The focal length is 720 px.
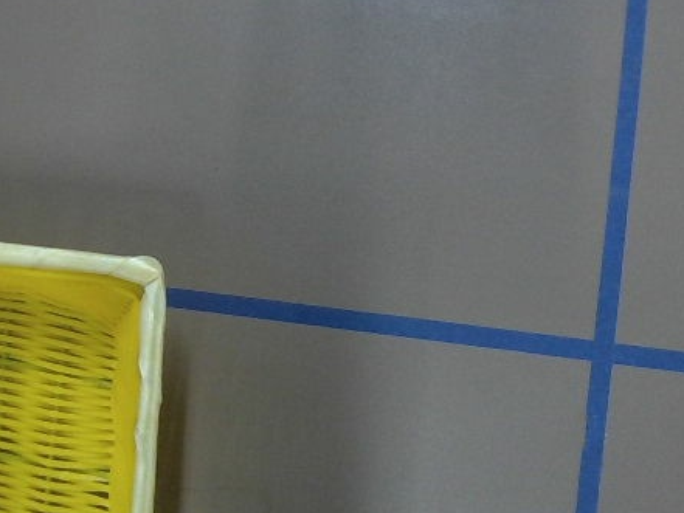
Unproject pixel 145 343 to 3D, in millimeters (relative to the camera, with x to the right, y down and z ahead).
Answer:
(-80, 35, 292)

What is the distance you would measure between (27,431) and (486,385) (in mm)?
228

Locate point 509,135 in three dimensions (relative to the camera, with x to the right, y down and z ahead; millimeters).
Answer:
(85, -61, 359)

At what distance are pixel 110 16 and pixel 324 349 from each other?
20.7cm

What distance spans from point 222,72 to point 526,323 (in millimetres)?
201

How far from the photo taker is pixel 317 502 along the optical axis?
359 millimetres

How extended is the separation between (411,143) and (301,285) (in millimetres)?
91

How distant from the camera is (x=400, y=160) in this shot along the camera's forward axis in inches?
14.24

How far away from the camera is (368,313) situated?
36.1 centimetres

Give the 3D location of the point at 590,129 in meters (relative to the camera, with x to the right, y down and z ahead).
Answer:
(0.125, -0.064, 0.357)

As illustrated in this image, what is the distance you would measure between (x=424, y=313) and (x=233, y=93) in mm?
149

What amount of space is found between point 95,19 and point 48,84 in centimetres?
4.2

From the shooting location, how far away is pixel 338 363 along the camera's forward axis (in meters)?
0.36

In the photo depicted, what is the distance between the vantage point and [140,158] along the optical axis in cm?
36.9

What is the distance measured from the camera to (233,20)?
1.206 feet

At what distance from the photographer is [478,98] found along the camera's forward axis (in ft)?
1.18

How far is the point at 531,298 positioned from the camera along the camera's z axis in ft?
1.17

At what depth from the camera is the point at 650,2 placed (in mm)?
356
